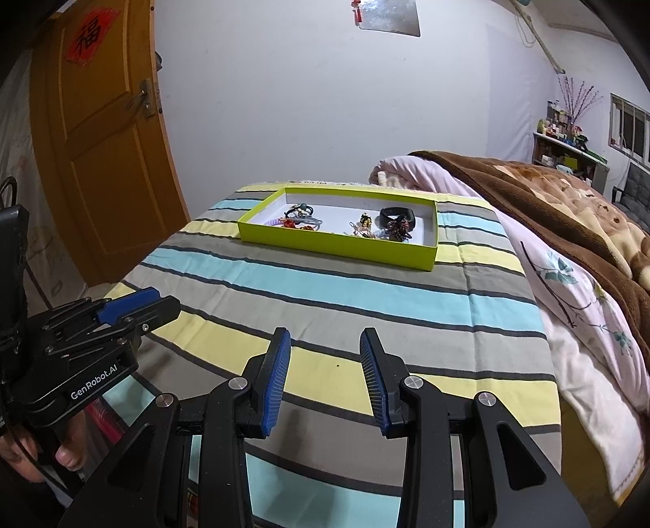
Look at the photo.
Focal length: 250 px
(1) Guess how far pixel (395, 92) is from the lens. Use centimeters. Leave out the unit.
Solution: 113.9
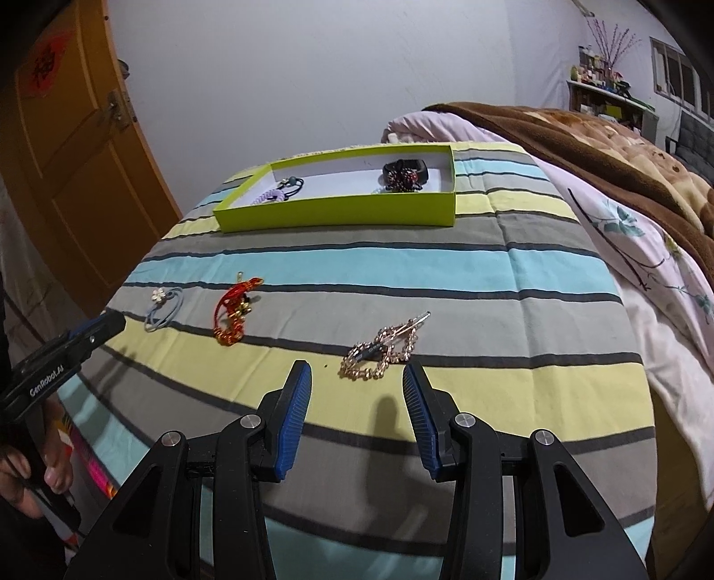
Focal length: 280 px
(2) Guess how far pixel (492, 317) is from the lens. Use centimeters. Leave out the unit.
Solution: 16.0
